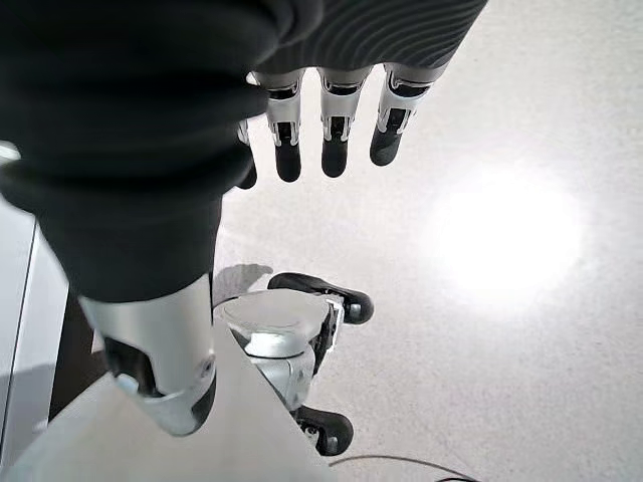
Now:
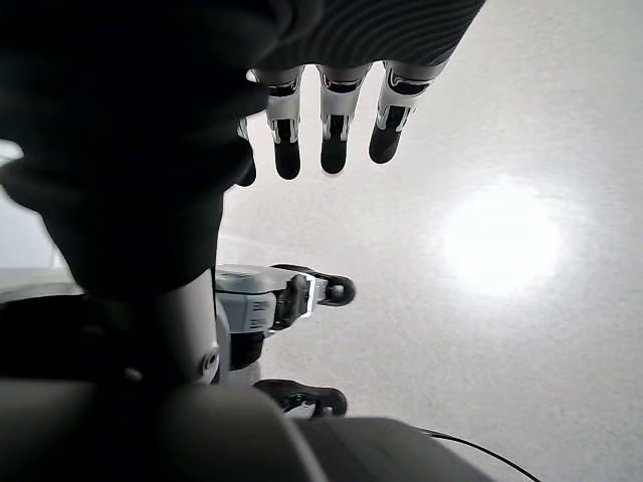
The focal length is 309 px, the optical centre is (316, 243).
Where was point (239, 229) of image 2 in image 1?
[247, 229]
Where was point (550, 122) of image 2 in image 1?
[609, 138]
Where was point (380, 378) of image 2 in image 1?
[391, 406]
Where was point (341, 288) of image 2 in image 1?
[357, 307]
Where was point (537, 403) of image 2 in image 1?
[561, 450]
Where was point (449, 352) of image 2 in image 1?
[470, 387]
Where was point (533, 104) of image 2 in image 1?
[592, 117]
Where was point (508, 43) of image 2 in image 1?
[569, 42]
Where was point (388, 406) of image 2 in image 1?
[397, 437]
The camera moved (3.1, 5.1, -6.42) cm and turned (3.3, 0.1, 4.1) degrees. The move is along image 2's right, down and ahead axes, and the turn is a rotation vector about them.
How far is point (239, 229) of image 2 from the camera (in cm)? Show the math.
In image 1: (247, 229)
Lens distortion: small
With the camera's turn undone = (247, 229) rotated by (-3.3, -0.1, -4.1) degrees = (246, 252)
Disparity in y = 252 - 229 = 23 px
Pixels from centre = 252 - 243 = 9 px
Depth = (focal length · move down - pixels from centre · move ahead) / disparity = (309 · 5.1 - 9 · (-6.42)) / 23 = (1575.9 - (-57.78)) / 23 = 1633.68 / 23 = 71.0 cm
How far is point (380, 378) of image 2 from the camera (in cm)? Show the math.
In image 1: (391, 406)
Lens distortion: small
With the camera's turn undone = (391, 406) rotated by (-3.3, -0.1, -4.1) degrees = (405, 423)
Disparity in y = 423 - 378 = 45 px
Pixels from centre = 423 - 243 = 180 px
Depth = (focal length · move down - pixels from centre · move ahead) / disparity = (309 · 5.1 - 180 · (-6.42)) / 45 = (1575.9 - (-1155.6)) / 45 = 2731.5 / 45 = 60.7 cm
